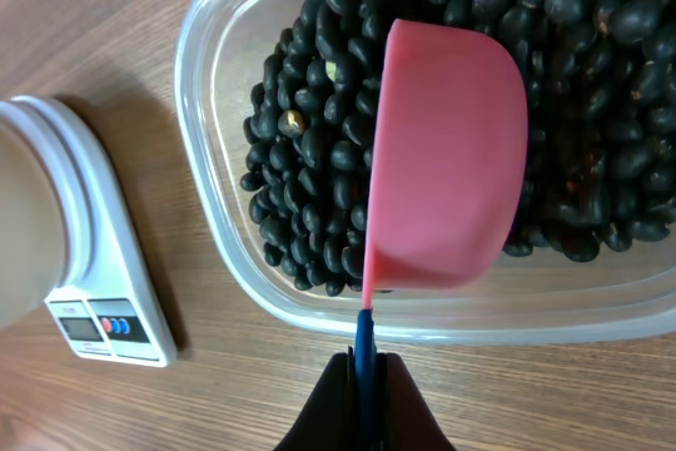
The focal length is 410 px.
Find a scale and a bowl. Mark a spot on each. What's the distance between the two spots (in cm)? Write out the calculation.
Scale: pixel (103, 307), depth ~ 31.6 cm
Bowl: pixel (651, 290), depth ~ 8.8 cm
Difference in the image plane ~ 27.4 cm
Depth difference = 31.6 - 8.8 = 22.8 cm
Distance = sqrt(difference in the image plane**2 + depth difference**2) = sqrt(27.4**2 + 22.8**2) = 35.6 cm
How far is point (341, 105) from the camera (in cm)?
12.2
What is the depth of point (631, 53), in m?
0.099
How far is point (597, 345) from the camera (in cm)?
16.4
